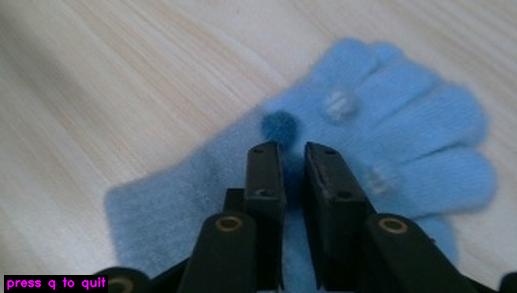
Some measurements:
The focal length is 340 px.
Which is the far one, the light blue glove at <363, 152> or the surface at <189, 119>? surface at <189, 119>
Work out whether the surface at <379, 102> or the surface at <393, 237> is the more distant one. surface at <379, 102>
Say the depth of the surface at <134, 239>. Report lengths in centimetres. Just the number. 10.9
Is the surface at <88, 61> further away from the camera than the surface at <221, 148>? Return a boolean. True
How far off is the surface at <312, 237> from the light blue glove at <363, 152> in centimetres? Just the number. 3.8
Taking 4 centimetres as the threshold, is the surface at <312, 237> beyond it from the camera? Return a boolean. True
